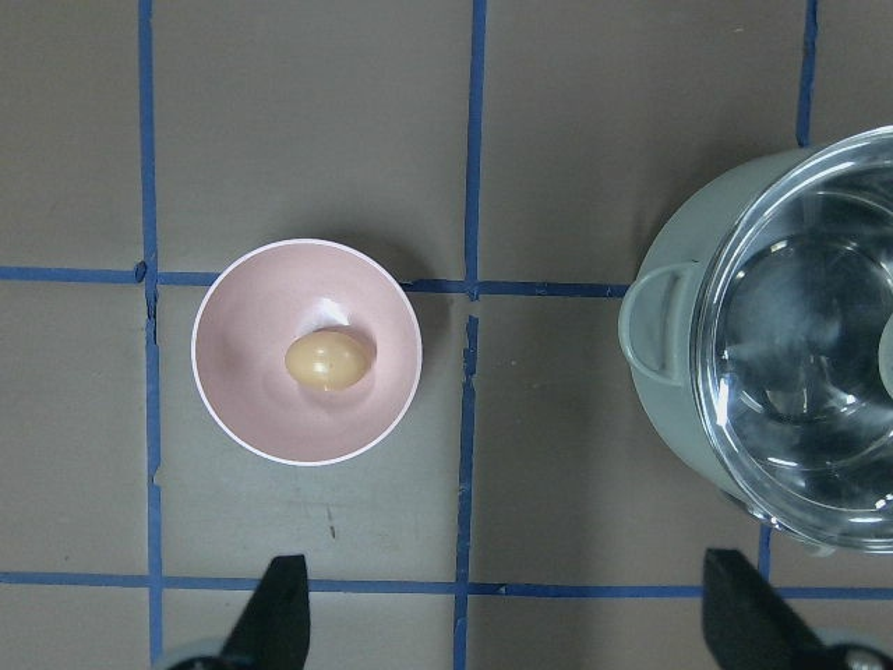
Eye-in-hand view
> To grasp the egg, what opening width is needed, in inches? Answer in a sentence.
The estimated width of the egg is 1.6 inches.
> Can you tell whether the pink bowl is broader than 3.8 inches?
yes
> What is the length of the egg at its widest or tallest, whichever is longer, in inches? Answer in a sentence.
Measured end to end, the egg is approximately 2.3 inches.
